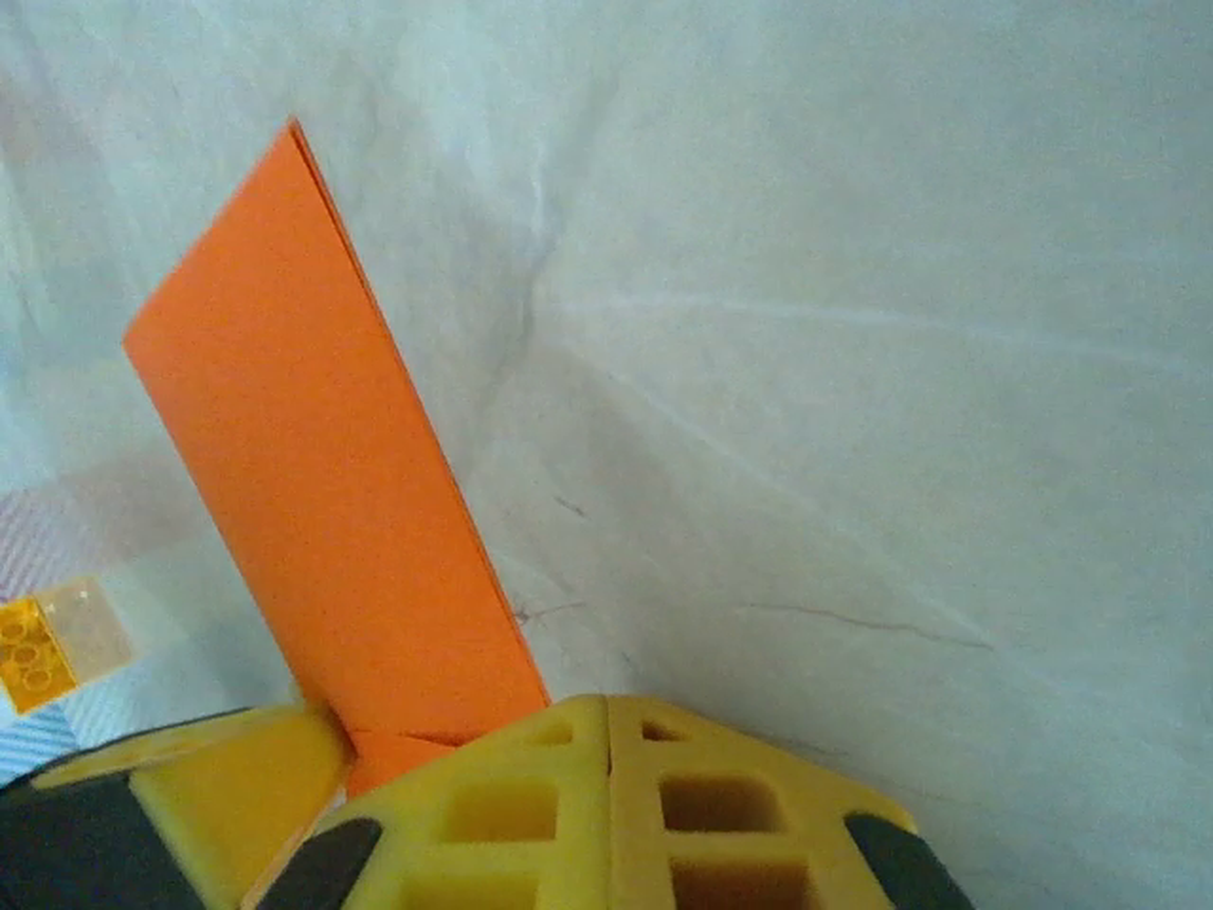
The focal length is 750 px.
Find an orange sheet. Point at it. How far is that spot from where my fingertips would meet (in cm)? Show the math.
Where the fingertips would meet: at (609, 739), depth ≈ 9.3 cm
Orange sheet: at (262, 351), depth ≈ 13.1 cm
Ahead = object depth − fingertip depth = 13.1 − 9.3 = 3.8 cm
Right of the fingertips ≈ -6.1 cm
Down from the fingertips ≈ -5.4 cm
Straight-line distance = √(ahead² + right² + down²) = √(3.8² + (-6.1)² + (-5.4)²) = 9.0 cm
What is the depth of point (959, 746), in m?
0.067
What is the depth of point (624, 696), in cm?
9.0
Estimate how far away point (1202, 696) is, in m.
0.053
